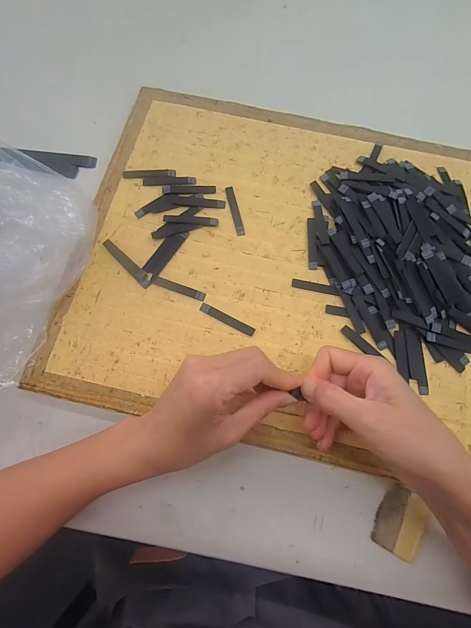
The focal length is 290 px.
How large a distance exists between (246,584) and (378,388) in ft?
0.833

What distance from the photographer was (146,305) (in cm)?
30.1

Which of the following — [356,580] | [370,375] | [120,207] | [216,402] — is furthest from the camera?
[120,207]

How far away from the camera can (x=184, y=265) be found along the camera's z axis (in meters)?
0.313

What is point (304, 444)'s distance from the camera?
26.9cm

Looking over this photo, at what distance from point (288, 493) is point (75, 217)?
334 mm

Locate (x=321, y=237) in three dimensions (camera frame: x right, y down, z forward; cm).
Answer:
(9.4, -8.2, 31.5)

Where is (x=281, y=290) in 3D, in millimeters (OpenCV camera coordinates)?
(49, -25, 306)

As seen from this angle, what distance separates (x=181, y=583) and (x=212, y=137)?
50.0 cm

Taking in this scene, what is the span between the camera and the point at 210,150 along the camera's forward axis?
0.350m

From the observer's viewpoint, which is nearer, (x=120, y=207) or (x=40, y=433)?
(x=40, y=433)

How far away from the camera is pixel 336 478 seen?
0.275m

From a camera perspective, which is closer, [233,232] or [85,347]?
[85,347]

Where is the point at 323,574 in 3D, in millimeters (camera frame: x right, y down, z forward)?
(76, 226, 251)

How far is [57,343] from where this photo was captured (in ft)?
0.942

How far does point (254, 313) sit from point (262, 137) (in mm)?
224

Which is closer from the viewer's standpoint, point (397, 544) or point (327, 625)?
point (397, 544)

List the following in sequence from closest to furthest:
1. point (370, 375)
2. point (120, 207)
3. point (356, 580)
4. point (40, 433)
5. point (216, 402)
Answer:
1. point (216, 402)
2. point (370, 375)
3. point (356, 580)
4. point (40, 433)
5. point (120, 207)

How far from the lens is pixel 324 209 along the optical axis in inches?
12.88

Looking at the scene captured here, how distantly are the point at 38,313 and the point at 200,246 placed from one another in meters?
0.175

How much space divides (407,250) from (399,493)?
0.236 metres

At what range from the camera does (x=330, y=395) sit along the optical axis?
0.210 metres

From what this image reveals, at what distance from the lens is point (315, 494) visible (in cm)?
27.2
